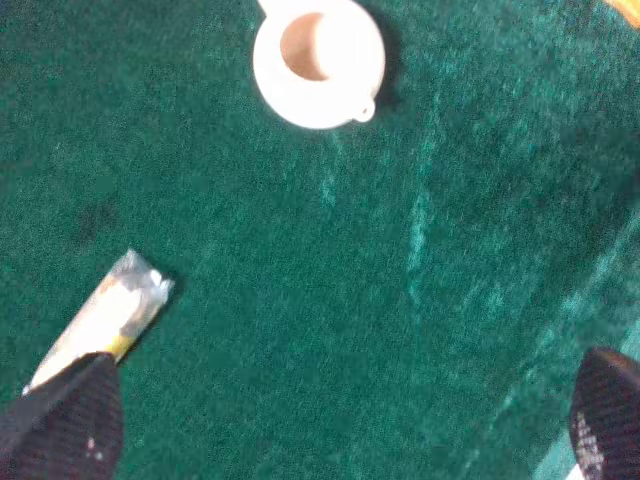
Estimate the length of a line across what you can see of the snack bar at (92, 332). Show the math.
Actual size ≈ 4.2 cm
Edge pixels: (73, 318), (123, 356)
Apparent size = √((123 − 73)² + (356 − 318)²) = 63 px
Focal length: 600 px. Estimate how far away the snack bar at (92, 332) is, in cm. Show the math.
Distance = focal length × actual size ÷ apparent size = 600 × 4.2 ÷ 63 = 40.0 cm
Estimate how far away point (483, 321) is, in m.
0.402
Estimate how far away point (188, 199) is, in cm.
41.5
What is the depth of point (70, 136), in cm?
42.2
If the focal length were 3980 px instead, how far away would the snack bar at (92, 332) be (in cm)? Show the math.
Distance = focal length × actual size ÷ apparent size = 3980 × 4.2 ÷ 63 = 265.3 cm
